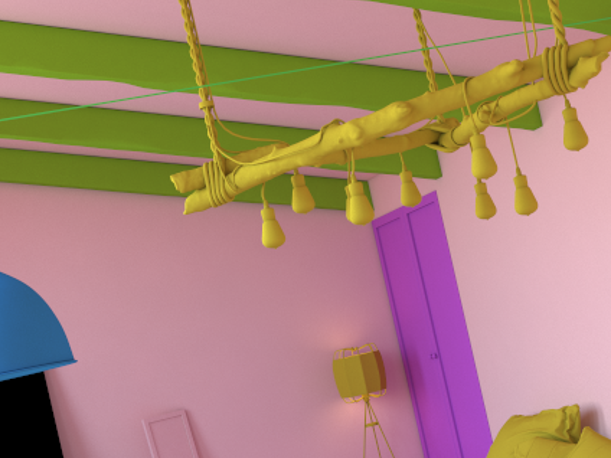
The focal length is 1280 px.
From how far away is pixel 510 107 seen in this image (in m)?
5.36

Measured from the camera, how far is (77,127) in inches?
369

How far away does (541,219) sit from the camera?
28.1ft

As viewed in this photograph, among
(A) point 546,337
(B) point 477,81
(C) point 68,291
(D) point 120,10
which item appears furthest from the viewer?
(C) point 68,291

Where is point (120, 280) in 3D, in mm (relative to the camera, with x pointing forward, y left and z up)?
(11167, 1594, -447)

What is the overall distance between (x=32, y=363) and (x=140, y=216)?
8.14m

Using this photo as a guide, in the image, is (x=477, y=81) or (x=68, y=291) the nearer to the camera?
(x=477, y=81)

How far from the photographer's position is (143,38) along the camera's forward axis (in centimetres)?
771

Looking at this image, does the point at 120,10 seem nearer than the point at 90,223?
Yes

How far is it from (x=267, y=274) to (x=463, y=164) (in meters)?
2.58

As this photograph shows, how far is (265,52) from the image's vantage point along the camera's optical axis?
25.9 feet

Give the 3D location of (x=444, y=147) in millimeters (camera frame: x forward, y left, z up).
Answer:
(6221, -678, 396)

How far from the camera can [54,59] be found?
297 inches

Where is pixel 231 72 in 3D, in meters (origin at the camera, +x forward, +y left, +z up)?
(7.82, 0.44, 0.94)

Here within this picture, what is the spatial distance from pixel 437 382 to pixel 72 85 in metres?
4.14

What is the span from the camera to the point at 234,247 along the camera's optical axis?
452 inches

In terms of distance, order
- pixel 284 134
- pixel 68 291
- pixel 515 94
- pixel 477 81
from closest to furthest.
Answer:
pixel 477 81 → pixel 515 94 → pixel 284 134 → pixel 68 291

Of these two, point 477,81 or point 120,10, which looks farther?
point 120,10

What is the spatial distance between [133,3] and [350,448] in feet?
18.3

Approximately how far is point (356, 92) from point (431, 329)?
3.42 metres

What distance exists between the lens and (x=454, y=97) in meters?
4.99

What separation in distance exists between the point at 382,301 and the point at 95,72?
4.84 metres

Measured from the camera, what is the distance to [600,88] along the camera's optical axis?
7.55 metres
